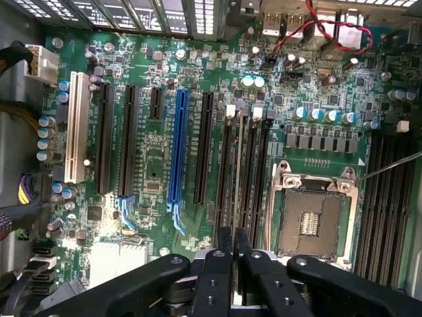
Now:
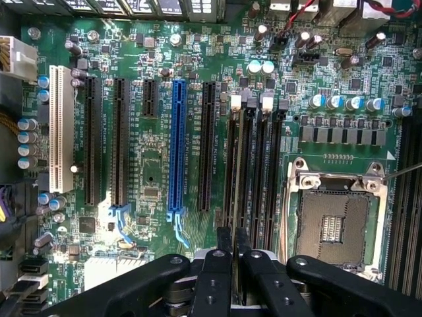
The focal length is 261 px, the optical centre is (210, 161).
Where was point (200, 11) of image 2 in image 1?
[203, 32]
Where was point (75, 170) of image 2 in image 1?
[87, 163]
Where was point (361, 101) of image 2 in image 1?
[337, 114]
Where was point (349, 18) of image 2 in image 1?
[328, 44]
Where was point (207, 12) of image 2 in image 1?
[209, 33]
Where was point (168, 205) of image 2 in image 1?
[168, 197]
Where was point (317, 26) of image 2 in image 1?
[302, 49]
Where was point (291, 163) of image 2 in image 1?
[276, 165]
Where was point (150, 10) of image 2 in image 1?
[160, 28]
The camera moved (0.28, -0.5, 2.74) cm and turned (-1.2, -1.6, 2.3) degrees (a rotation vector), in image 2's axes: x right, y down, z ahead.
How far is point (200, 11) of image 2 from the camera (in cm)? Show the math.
In image 1: (203, 32)
Lens distortion: small
With the camera's turn undone = (203, 32) rotated by (1.2, 1.6, -2.3) degrees = (205, 25)
Shift in y = 25 - 11 = 14 px
Pixels from centre = 25 - 161 = -136 px
Depth = (focal length × move down - pixels from centre × move ahead) / shift = (261 × (-0.5) - (-136) × 2.74) / 14 = (-130.5 - (-372.64)) / 14 = 242.14 / 14 = 17.3 cm
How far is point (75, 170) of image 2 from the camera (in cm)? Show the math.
In image 1: (87, 163)
Lens distortion: small
With the camera's turn undone = (87, 163) rotated by (1.2, 1.6, -2.3) degrees = (96, 162)
Shift in x = 96 - 75 = 21 px
Pixels from centre = 96 - 210 = -114 px
Depth = (focal length × move right - pixels from centre × move ahead) / shift = (261 × 0.28 - (-114) × 2.74) / 21 = (73.08 - (-312.36)) / 21 = 385.44 / 21 = 18.4 cm
